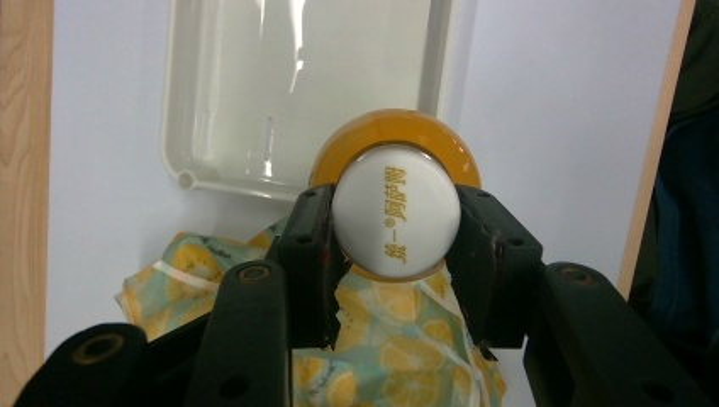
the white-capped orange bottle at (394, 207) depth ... 9.0 centimeters
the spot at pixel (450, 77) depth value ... 28.3 centimeters
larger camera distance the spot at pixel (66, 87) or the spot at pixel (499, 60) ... The spot at pixel (66, 87)
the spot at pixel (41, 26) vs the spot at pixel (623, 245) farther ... The spot at pixel (41, 26)
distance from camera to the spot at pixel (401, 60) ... 28.5 centimeters
